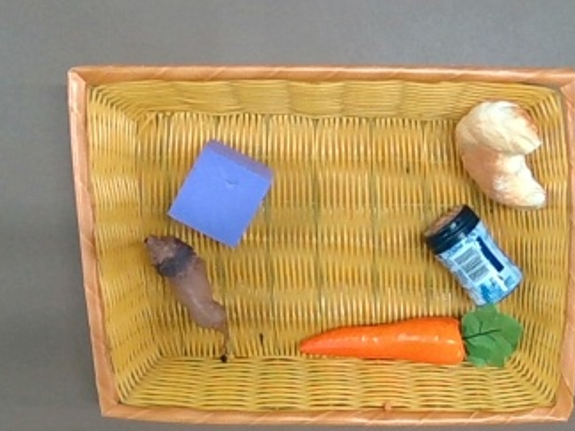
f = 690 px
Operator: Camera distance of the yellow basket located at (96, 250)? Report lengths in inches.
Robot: 21.5 in
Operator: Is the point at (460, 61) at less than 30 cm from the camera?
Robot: no
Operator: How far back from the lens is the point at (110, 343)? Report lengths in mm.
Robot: 561 mm
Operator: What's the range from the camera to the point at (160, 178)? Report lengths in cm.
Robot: 60.1 cm
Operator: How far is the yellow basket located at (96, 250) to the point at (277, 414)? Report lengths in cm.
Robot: 19.5 cm
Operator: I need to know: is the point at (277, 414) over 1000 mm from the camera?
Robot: no
